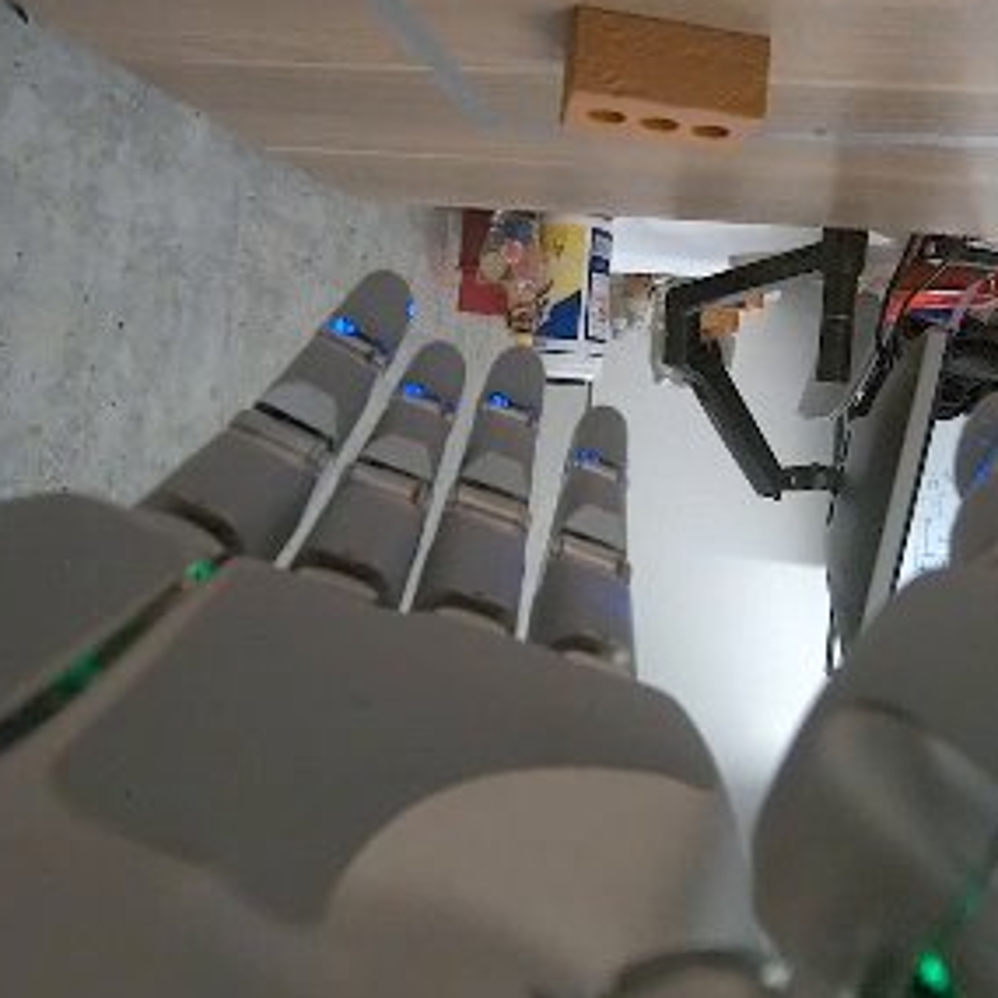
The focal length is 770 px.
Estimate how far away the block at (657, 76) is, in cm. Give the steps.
Real size ≈ 10.1 cm
Edges: (566, 67), (769, 88)
Apparent size = √((769 - 566)² + (88 - 67)²) = 204 px
Distance = focal length · real size / apparent size = 770 · 10.1 / 204 = 38.1 cm
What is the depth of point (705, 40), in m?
0.380
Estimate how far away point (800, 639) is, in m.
2.439
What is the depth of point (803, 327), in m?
2.403
